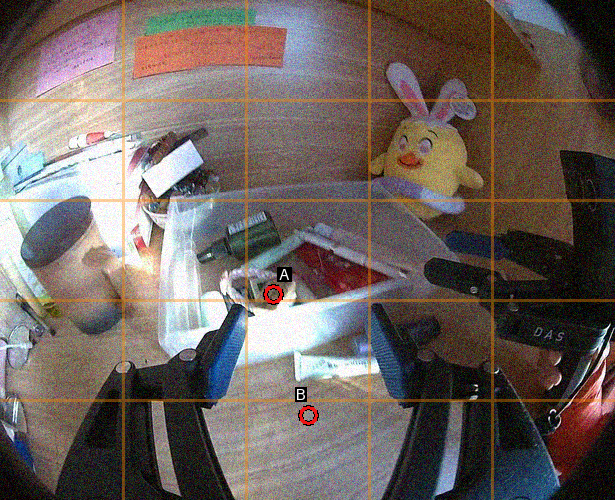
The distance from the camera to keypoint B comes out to 152 millimetres.
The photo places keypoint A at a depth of 193 millimetres.
